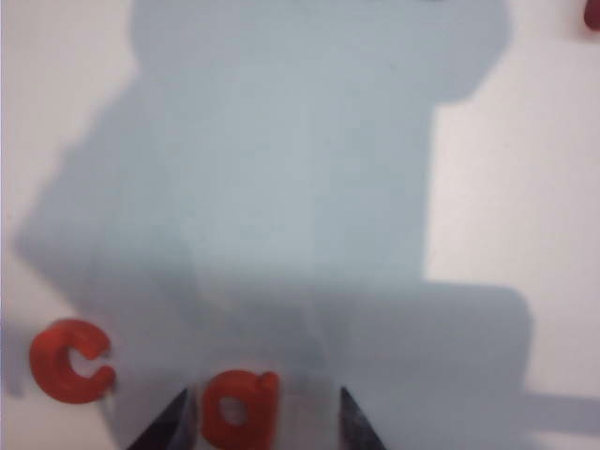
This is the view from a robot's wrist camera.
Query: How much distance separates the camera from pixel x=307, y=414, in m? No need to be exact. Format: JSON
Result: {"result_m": 0.12}
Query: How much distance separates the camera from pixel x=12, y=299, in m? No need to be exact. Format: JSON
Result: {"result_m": 0.12}
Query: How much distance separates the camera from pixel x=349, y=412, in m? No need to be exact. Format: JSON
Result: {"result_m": 0.08}
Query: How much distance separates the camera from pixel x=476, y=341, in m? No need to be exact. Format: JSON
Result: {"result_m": 0.11}
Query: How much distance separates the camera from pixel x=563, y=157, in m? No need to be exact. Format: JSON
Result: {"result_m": 0.09}
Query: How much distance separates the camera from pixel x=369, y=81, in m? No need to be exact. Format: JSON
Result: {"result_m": 0.09}
